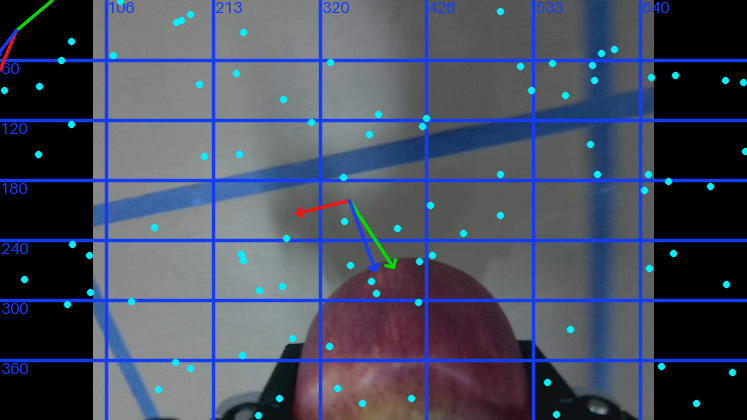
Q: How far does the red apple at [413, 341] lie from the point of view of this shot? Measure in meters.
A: 0.115m
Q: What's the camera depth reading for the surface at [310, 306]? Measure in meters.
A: 0.191m
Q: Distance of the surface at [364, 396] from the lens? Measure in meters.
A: 0.111m
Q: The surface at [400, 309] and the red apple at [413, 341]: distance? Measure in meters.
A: 0.011m
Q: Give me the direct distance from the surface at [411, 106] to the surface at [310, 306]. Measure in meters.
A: 0.102m
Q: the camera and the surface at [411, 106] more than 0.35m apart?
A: nope
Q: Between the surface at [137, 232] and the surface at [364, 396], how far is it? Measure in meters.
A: 0.133m
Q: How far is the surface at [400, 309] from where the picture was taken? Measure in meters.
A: 0.123m
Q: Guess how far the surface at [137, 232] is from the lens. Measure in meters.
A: 0.183m
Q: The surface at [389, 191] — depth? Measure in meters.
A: 0.170m
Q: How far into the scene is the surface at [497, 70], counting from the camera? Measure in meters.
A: 0.150m
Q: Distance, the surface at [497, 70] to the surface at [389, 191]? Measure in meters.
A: 0.062m
